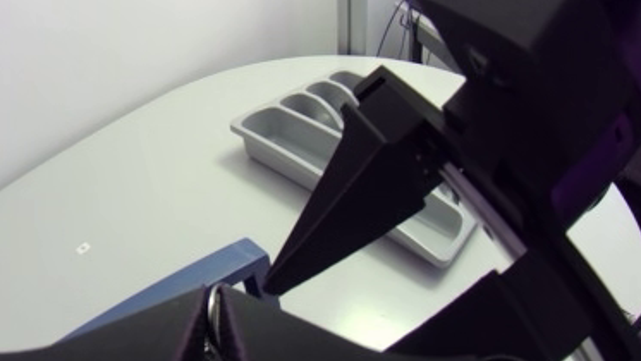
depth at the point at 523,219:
10.4 centimetres.
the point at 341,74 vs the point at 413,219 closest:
The point at 413,219.
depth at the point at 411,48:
144.6 centimetres.
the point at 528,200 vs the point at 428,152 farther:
The point at 428,152.
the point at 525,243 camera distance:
10.5 centimetres.
